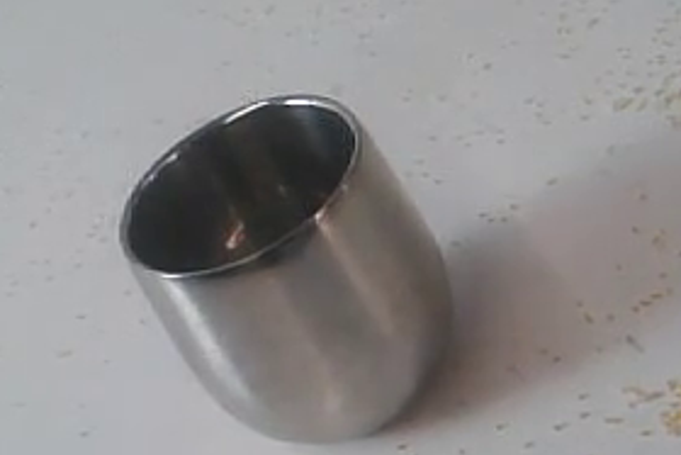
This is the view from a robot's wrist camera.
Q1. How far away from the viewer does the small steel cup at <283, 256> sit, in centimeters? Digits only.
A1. 27.8

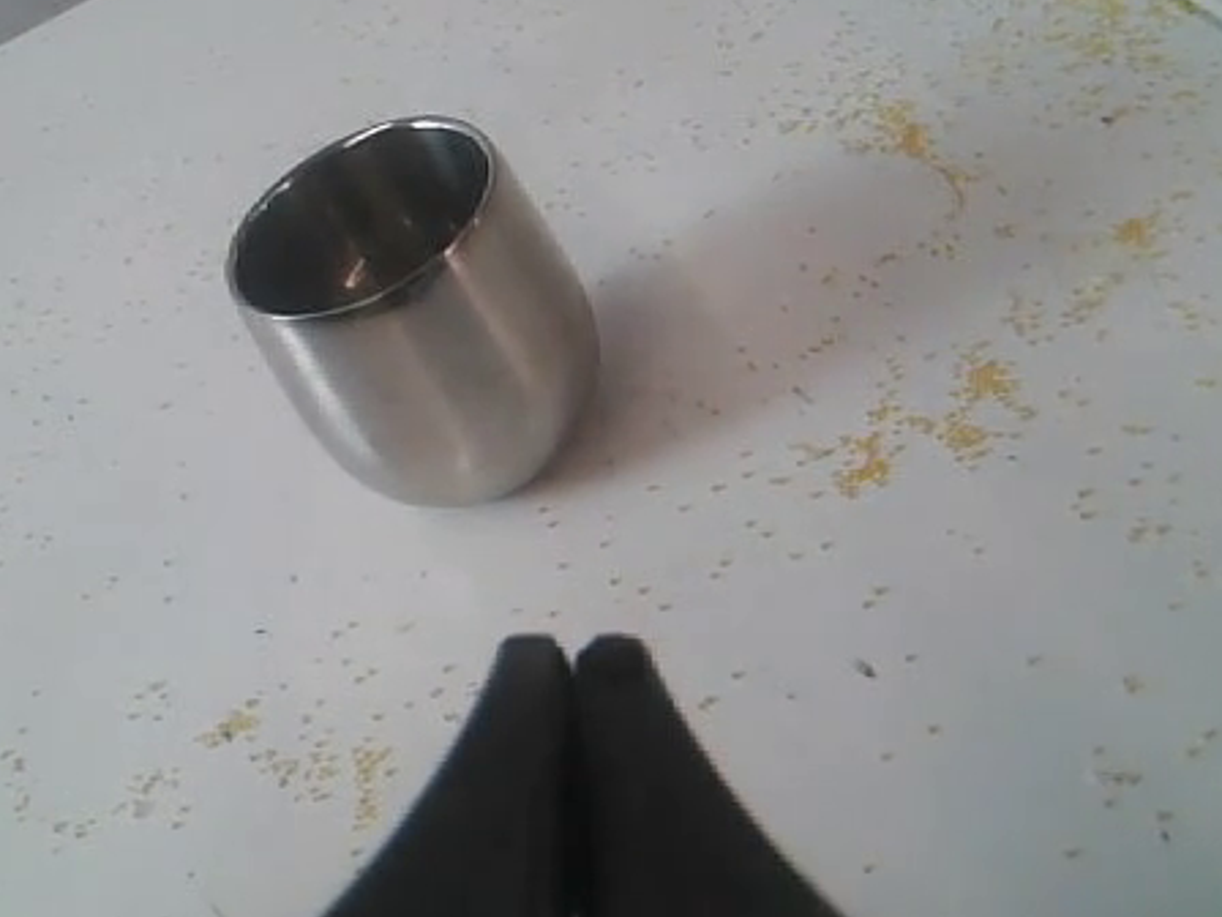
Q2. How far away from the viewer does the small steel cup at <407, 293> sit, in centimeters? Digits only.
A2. 27.7

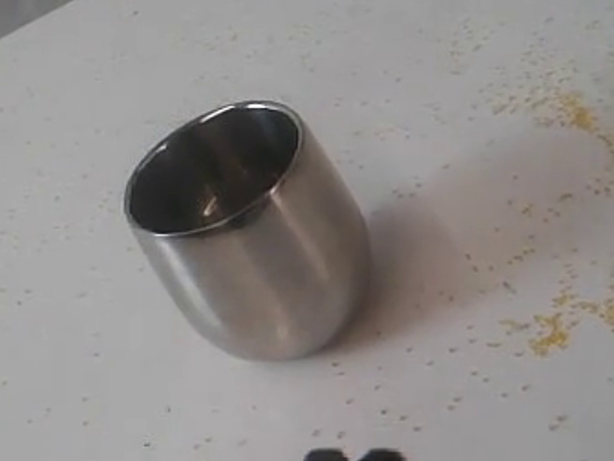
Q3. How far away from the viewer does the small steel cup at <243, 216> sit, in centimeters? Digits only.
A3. 27.7

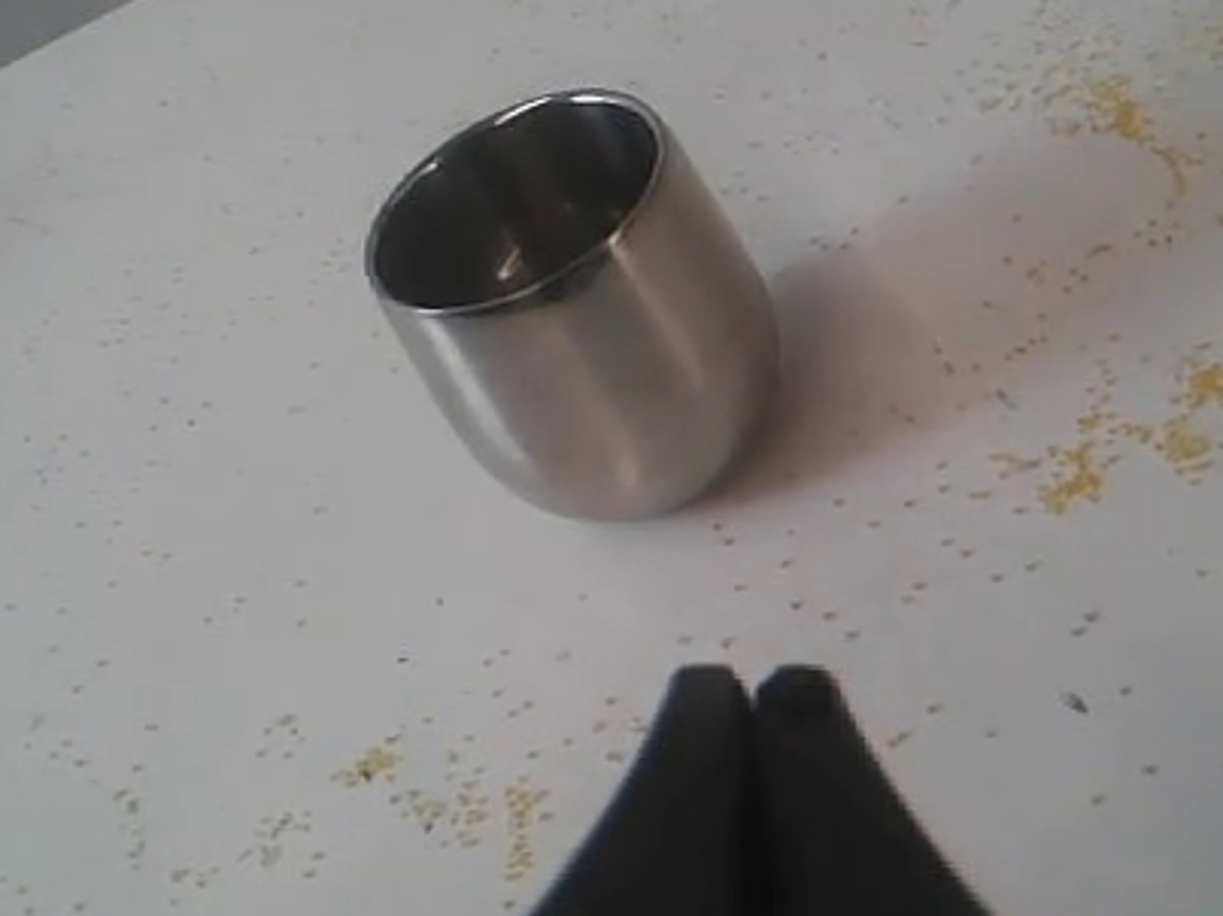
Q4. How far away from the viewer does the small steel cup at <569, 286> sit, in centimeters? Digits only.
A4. 27.8

